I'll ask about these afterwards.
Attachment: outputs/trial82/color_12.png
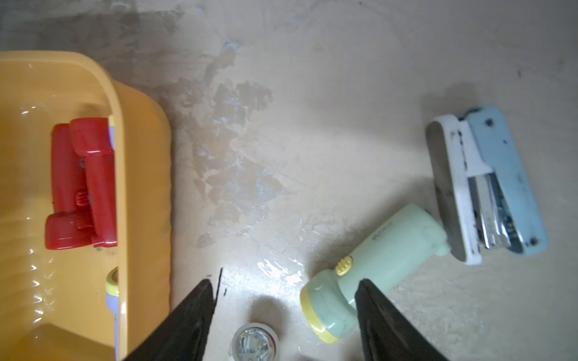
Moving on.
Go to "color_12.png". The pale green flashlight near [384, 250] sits 96 mm from the gripper's fingertips.
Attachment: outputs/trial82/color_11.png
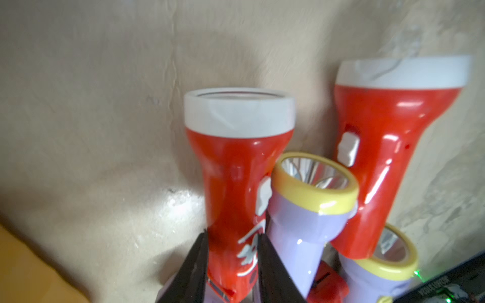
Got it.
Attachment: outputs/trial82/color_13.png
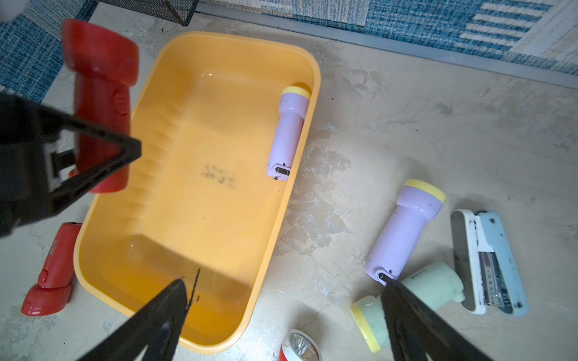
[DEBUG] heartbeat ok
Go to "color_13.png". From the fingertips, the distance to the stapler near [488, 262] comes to 264 mm.
